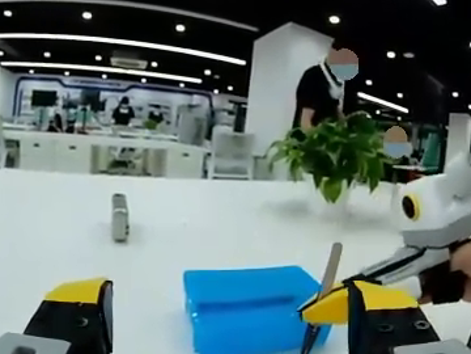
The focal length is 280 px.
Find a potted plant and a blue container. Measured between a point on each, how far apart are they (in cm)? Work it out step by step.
Potted plant: pixel (339, 152), depth ≈ 70.0 cm
Blue container: pixel (242, 314), depth ≈ 31.3 cm
Offset across the image ≈ 33.7 cm
Depth offset = 70.0 - 31.3 = 38.7 cm
Total distance = √(offset across the image² + depth offset²) = √(33.7² + 38.7²) = 51.3 cm
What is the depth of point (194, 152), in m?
2.92
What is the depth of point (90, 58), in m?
4.67
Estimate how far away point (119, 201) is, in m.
0.53
